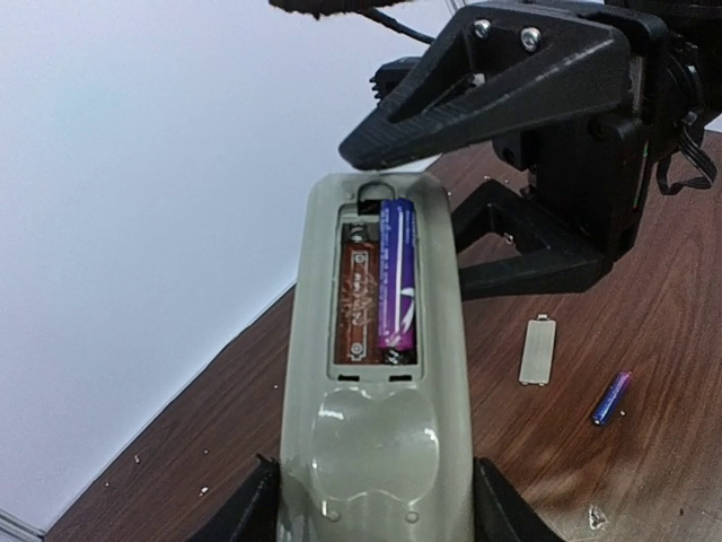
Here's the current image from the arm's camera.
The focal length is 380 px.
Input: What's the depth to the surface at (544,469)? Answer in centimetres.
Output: That's 21.6 cm.
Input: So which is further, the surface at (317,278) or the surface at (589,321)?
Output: Looks like the surface at (589,321).
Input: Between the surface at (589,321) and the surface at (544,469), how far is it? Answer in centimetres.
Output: Approximately 13.0 cm.
